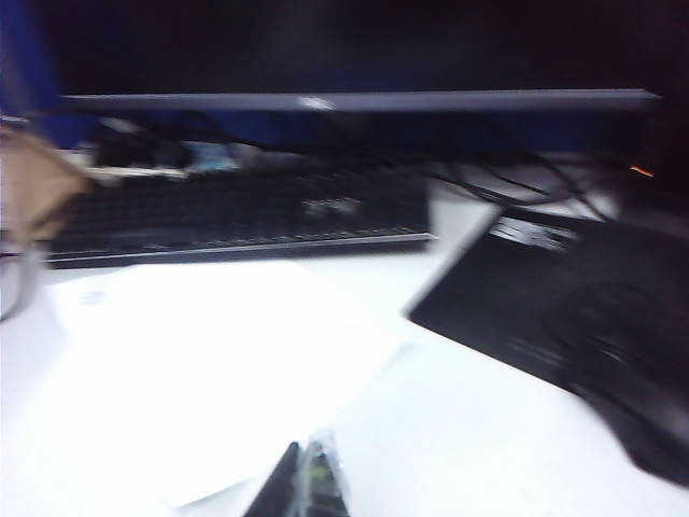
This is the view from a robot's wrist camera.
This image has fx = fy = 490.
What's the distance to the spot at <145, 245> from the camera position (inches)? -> Approx. 21.0 in.
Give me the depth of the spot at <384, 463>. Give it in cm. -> Approx. 33.9 cm.
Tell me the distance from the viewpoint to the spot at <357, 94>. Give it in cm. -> Approx. 49.1 cm.
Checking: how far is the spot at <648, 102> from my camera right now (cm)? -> Approx. 43.6 cm.
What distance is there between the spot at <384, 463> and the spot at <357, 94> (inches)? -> Approx. 13.5 in.
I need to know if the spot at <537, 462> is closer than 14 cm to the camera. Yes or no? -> No.
